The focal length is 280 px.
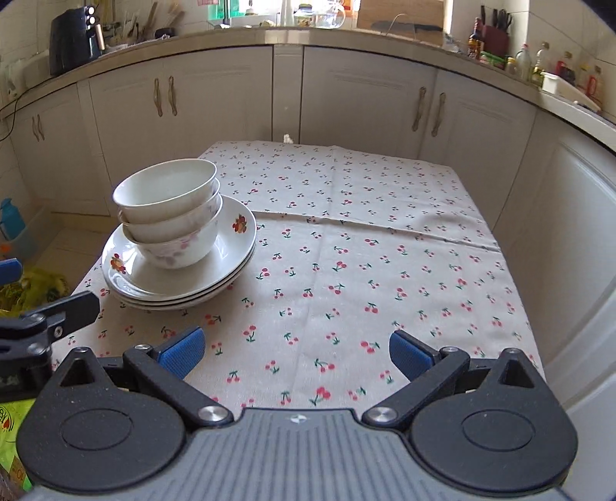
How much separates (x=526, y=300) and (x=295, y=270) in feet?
2.581

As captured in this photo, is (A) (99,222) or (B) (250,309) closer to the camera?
(B) (250,309)

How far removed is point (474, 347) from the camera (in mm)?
240

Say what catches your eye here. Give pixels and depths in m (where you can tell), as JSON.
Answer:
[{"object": "blue bottle", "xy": [12, 219]}, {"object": "table", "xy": [385, 251], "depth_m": 0.347}]

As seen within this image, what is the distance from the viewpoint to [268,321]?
10.50 inches

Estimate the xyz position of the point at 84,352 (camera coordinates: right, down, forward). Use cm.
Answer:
(-7.1, 2.9, 7.2)

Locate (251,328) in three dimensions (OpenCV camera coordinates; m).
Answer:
(-0.043, 0.059, 0.260)

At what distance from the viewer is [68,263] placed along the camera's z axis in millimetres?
1085

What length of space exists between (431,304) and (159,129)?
0.998 metres

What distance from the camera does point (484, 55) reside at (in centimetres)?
71.9

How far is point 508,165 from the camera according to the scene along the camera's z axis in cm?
72.6

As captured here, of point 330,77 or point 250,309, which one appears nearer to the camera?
point 250,309

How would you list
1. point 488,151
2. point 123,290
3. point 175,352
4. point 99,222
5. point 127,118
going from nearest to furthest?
point 175,352 → point 123,290 → point 488,151 → point 127,118 → point 99,222

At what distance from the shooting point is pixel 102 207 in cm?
113.8

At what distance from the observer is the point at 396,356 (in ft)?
0.386

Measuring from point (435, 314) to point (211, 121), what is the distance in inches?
33.90

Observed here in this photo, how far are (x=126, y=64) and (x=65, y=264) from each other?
983 millimetres

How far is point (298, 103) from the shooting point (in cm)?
75.1
